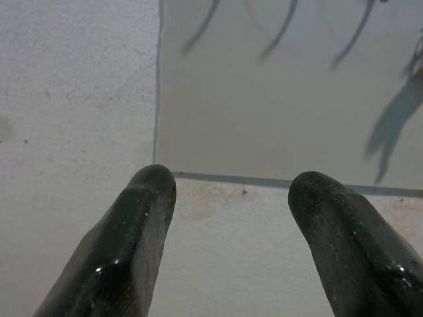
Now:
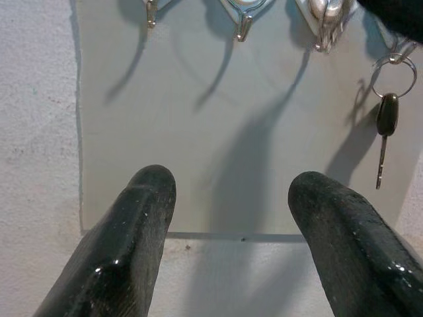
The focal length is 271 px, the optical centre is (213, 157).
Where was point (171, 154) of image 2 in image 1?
[236, 103]
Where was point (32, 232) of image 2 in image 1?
[114, 171]
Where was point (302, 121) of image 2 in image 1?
[359, 72]
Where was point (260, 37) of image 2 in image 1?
out of view
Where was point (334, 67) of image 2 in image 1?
[395, 18]
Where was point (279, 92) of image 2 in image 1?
[339, 44]
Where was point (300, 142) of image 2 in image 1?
[356, 93]
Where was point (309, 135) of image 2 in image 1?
[365, 86]
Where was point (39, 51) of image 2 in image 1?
[130, 8]
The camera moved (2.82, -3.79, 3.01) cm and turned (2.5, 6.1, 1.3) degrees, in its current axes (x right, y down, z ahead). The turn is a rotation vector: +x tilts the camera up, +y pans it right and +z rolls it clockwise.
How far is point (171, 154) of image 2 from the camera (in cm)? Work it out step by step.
Same point in image 1: (236, 103)
Lens distortion: small
Without the rotation = (236, 103) rotated by (-2.5, -6.1, -1.3) degrees = (206, 115)
Disparity in y = 115 - 154 = -39 px
Pixels from centre = 115 - 157 = -42 px
Depth = (focal length * move down - pixels from centre * move ahead) / disparity = (271 * (-3.79) - (-42) * 3.01) / (-39) = (-1027.09 - (-126.42)) / (-39) = -900.67 / (-39) = 23.1 cm
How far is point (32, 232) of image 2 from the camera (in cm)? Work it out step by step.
Same point in image 1: (114, 171)
Lens distortion: small
Without the rotation = (114, 171) rotated by (-2.5, -6.1, -1.3) degrees = (80, 187)
Disparity in x = 80 - 32 = 48 px
Pixels from centre = 80 - 213 = -133 px
Depth = (focal length * move right - pixels from centre * move ahead) / disparity = (271 * 2.82 - (-133) * 3.01) / 48 = (764.22 - (-400.33)) / 48 = 1164.55 / 48 = 24.3 cm
